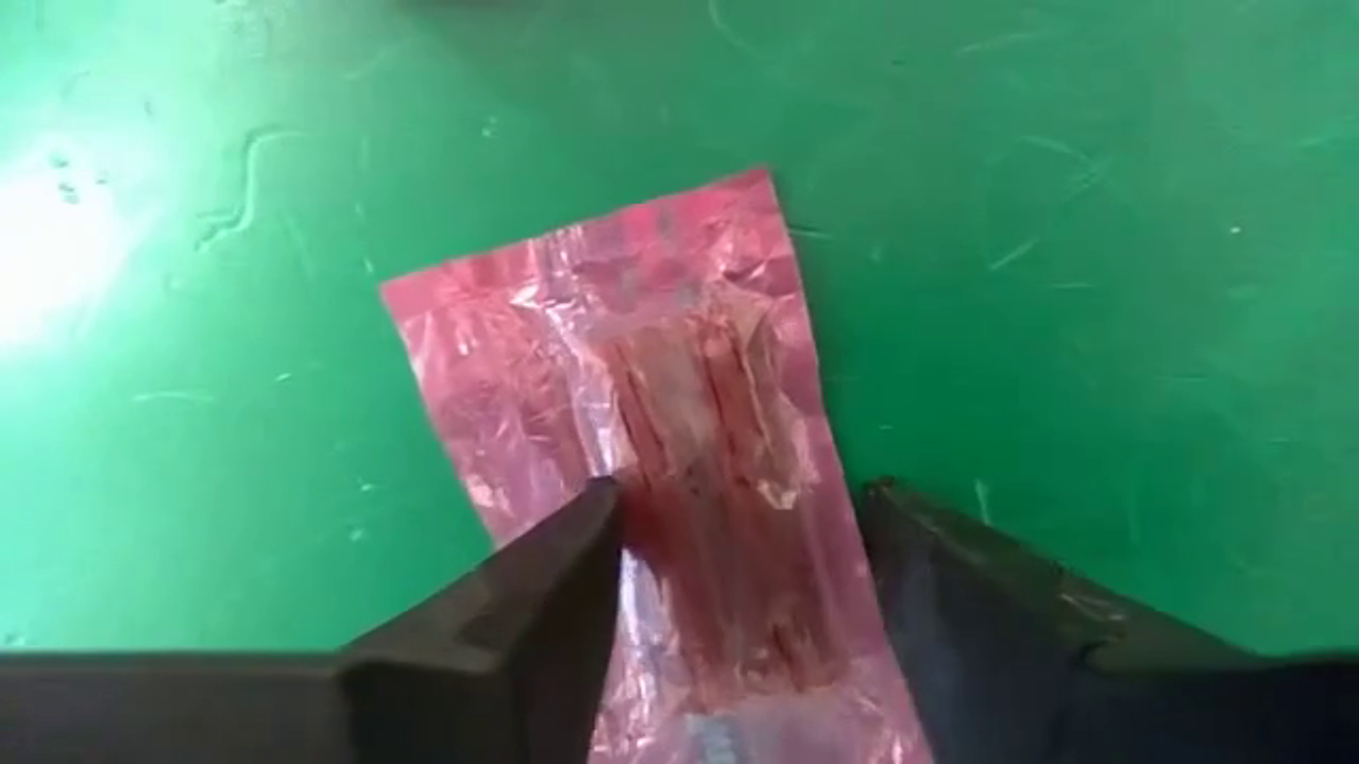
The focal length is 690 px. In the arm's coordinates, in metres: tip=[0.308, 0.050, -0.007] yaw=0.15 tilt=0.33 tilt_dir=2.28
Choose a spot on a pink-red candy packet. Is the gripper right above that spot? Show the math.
Pink-red candy packet: at (640, 427)
Where the gripper would land: (749, 508)
Offset right in the picture ≈ -0.015 m
Offset up in the picture ≈ 0.013 m
Picture right, in the arm's axes = (cos(yaw), sin(yaw)) = (cos(0.15), sin(0.15)) = (0.989, 0.149)
Picture up, in the arm's axes = (-sin(yaw), cos(yaw)) = (-0.149, 0.989)
Move = offset right · picture right + offset up · picture up = -0.015 · (0.989, 0.149) + 0.013 · (-0.149, 0.989) = (-0.017, 0.011) m
Goal = tip + move = (0.308, 0.050) + (-0.017, 0.011) = (0.291, 0.061) m
Distance to move = √((-0.017)² + 0.011²) = 0.02025 m
Lined up (within 0.02 m)? 0.02025 ≥ 0.02, so no
